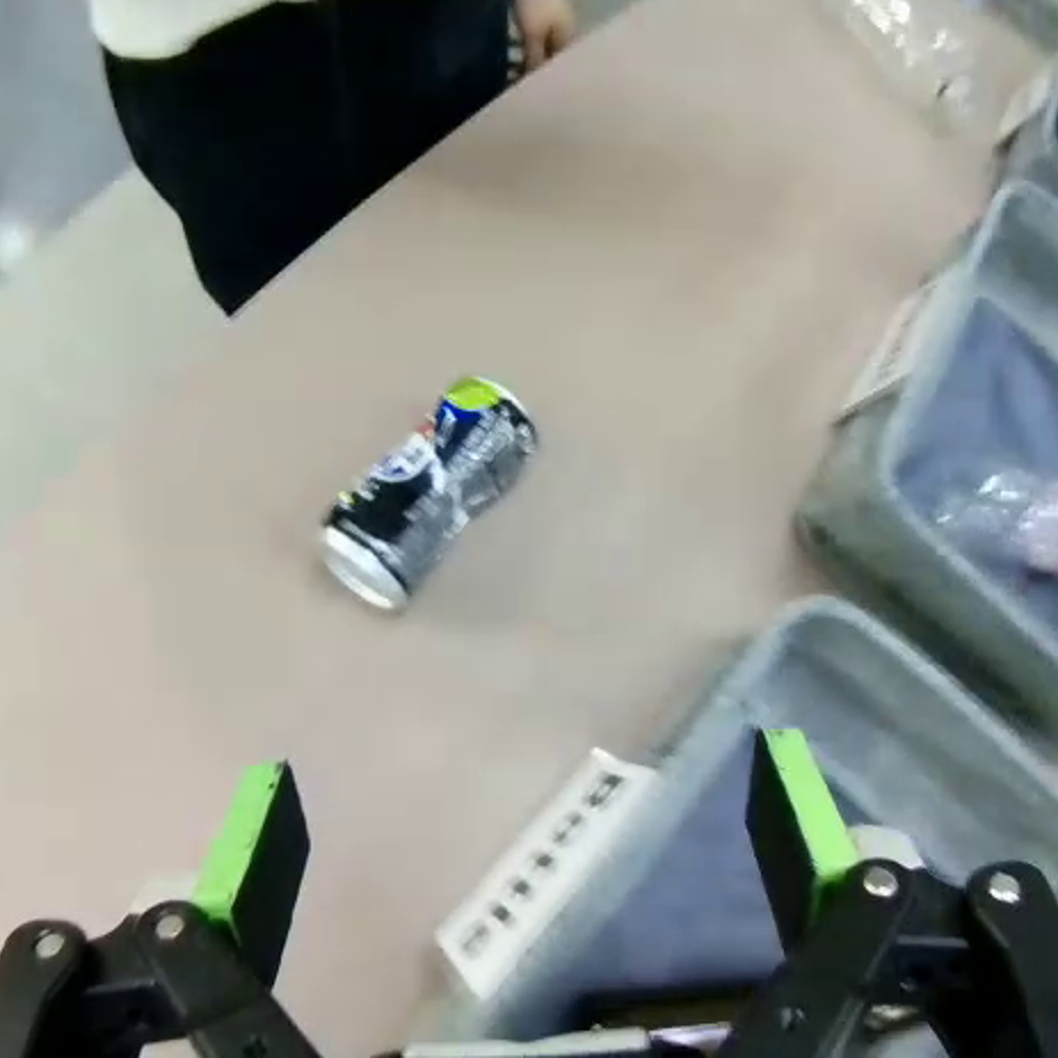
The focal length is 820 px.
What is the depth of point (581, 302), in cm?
46.4
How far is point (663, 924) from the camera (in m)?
0.33
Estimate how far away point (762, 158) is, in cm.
52.2
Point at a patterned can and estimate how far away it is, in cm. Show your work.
Position in the image: (389, 526)
Opposite edges: (342, 582), (510, 399)
Apparent size = √((510 − 342)² + (582 − 399)²) = 248 px
True size ≈ 11.6 cm
Distance from the camera = focal length × true size ÷ apparent size = 820 × 11.6 ÷ 248 = 38.4 cm
